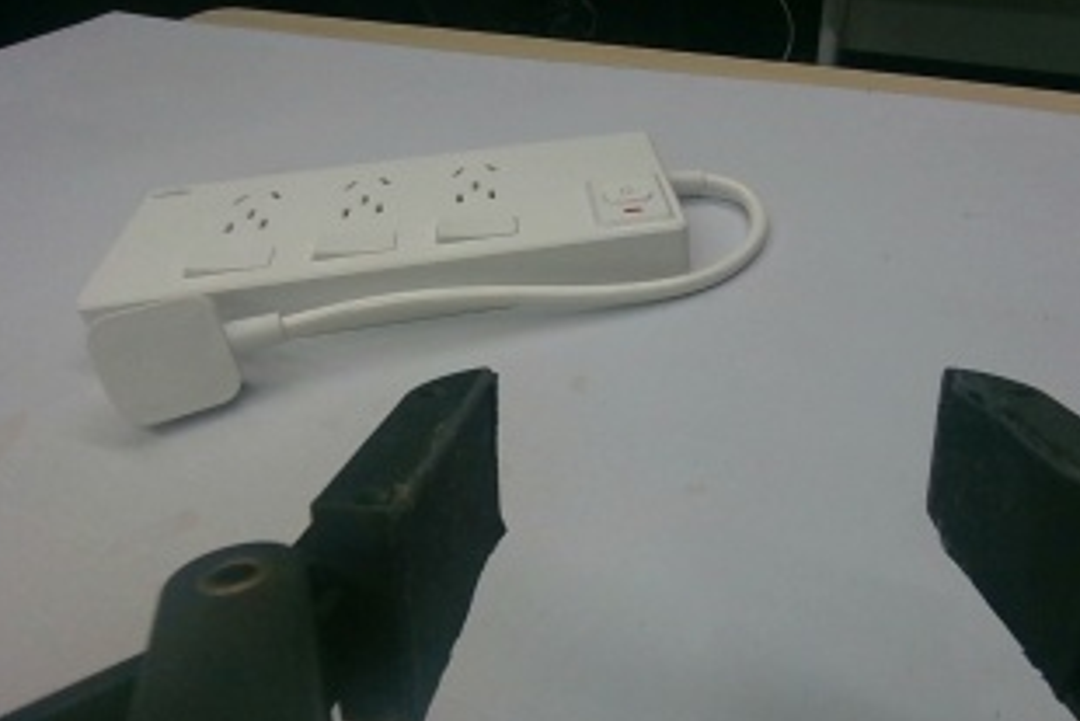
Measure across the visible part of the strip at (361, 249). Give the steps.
True size ≈ 20.6 cm
Endpoints: (88, 328), (660, 163)
Apparent size = √((660 - 88)² + (328 - 163)²) = 595 px
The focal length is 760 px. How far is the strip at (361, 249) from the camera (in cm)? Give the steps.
Distance = focal length × true size / apparent size = 760 × 20.6 / 595 = 26.3 cm
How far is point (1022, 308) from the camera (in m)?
0.272
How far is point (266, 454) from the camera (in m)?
0.231
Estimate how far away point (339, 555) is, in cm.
6.8
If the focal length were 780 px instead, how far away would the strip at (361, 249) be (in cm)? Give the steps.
Distance = focal length × true size / apparent size = 780 × 20.6 / 595 = 27.0 cm
